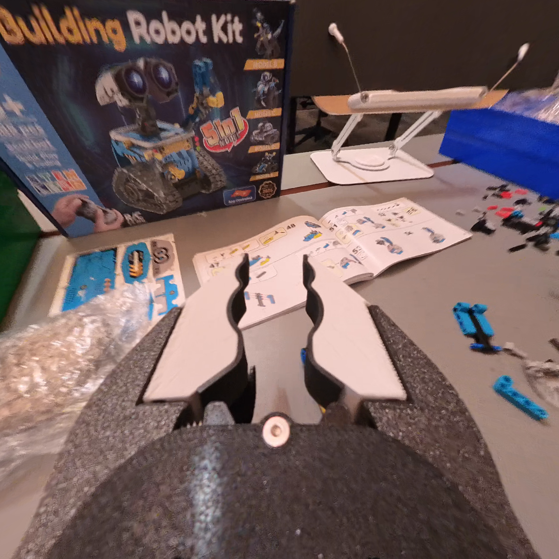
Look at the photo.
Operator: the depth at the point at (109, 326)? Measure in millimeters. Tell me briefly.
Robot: The depth of the point at (109, 326) is 186mm.
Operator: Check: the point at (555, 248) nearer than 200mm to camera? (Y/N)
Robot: N.
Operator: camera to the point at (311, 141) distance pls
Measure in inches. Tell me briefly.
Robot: The range from the camera to the point at (311, 141) is 95.8in.
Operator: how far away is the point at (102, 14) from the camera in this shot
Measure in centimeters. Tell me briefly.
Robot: In this image, the depth of the point at (102, 14) is roughly 19.8cm.
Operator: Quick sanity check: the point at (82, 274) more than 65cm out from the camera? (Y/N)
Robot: N.
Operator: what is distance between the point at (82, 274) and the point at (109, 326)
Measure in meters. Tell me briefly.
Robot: The segment joining the point at (82, 274) and the point at (109, 326) has a length of 0.147m.
